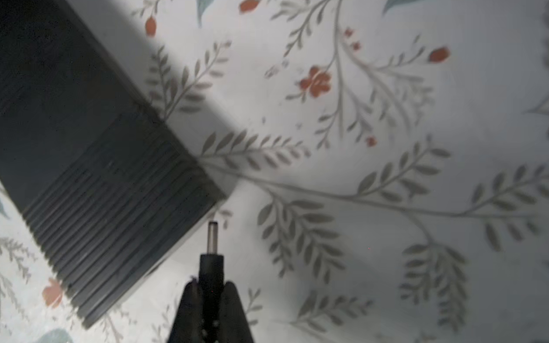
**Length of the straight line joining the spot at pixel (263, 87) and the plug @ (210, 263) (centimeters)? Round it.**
8 cm

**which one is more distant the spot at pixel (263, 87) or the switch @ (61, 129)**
the spot at pixel (263, 87)

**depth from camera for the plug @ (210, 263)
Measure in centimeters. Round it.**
9 cm

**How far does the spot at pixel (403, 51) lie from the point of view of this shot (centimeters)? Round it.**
14 cm

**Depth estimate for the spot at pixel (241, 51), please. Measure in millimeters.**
134 mm

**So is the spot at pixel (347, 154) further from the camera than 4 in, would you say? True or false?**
true

